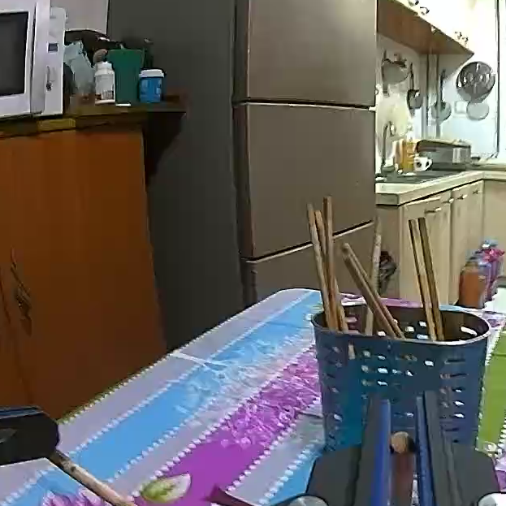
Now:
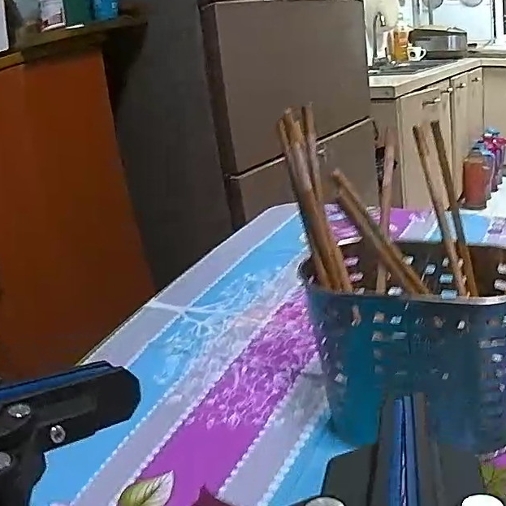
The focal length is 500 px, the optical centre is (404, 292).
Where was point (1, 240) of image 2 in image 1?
[36, 283]
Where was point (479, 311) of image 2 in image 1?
[444, 351]
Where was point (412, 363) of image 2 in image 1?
[391, 392]
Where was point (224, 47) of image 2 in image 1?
[252, 144]
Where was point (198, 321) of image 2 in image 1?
[216, 370]
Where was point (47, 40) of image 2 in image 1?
[98, 112]
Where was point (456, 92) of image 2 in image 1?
[456, 203]
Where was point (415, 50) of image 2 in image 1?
[421, 161]
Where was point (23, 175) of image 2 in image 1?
[64, 229]
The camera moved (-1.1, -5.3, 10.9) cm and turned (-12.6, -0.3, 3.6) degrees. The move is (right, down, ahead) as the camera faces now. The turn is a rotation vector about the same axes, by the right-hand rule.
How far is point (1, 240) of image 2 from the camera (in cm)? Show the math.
Match in image 1: (36, 283)
Lens distortion: too large to triangulate
Depth ≈ 66.8 cm
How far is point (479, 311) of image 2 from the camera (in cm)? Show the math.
Match in image 1: (444, 351)
Lens distortion: small
Corrected for the turn = (444, 351) rotated by (12.6, 0.3, -3.6) degrees = (447, 238)
Disparity in y = 238 − 311 = -73 px
Pixels from centre = 238 − 292 = -54 px
Depth = (focal length × move down − pixels from centre × move ahead) ÷ disparity = (500 × (-5.3) − (-54) × 10.9) ÷ (-73) = (-2650 − (-588.6)) ÷ (-73) = -2061.4 ÷ (-73) = 28.2 cm
